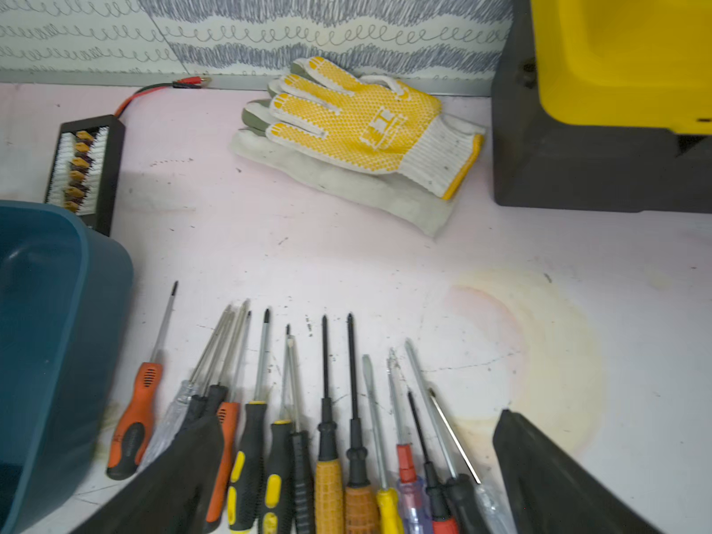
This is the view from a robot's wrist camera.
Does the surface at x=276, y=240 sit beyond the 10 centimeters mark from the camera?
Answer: yes
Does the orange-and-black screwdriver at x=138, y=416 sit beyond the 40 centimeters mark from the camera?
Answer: no
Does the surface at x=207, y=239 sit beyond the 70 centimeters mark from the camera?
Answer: no
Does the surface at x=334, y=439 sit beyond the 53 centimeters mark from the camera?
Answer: no
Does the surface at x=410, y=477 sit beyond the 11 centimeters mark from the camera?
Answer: yes
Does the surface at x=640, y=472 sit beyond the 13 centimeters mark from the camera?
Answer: yes
